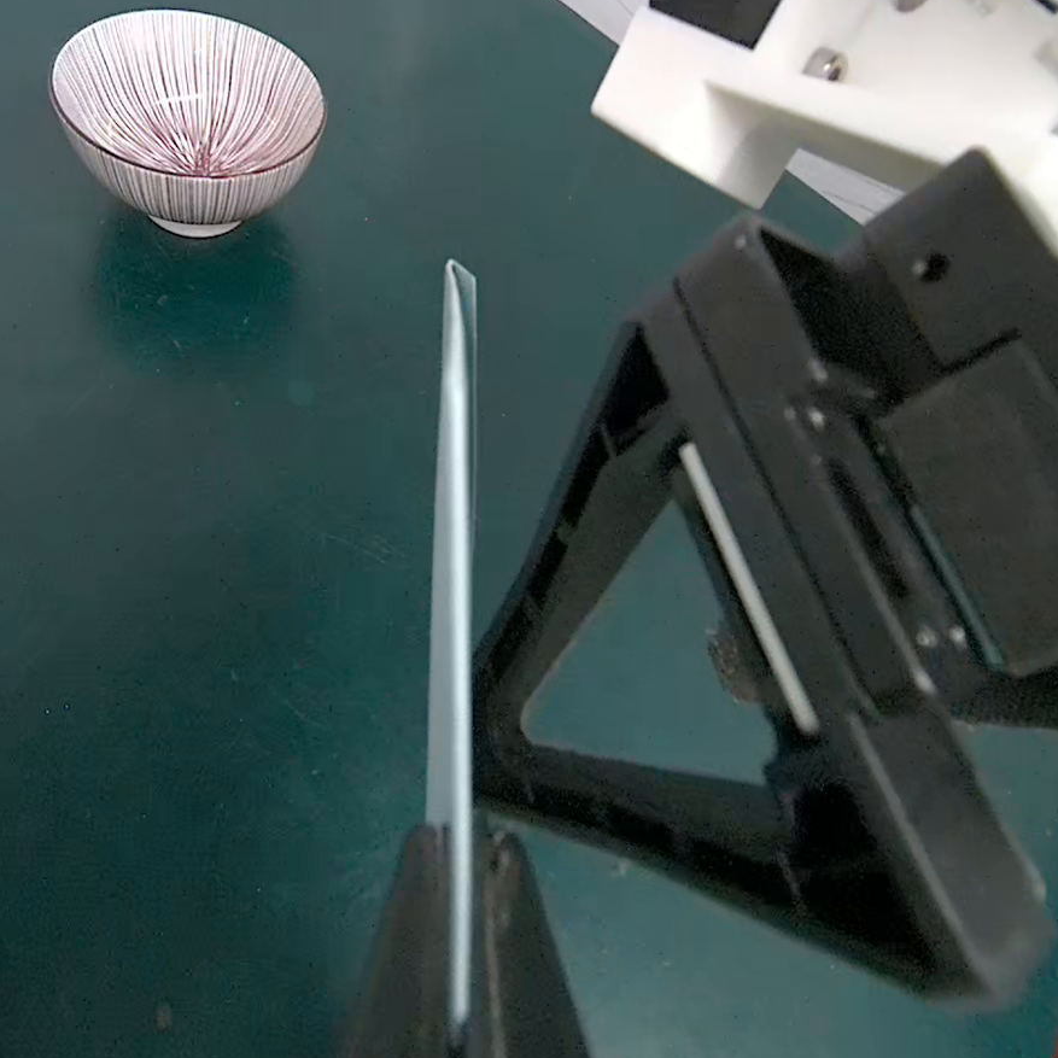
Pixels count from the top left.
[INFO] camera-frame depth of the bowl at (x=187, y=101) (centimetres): 38.6
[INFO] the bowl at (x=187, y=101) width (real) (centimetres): 11.2
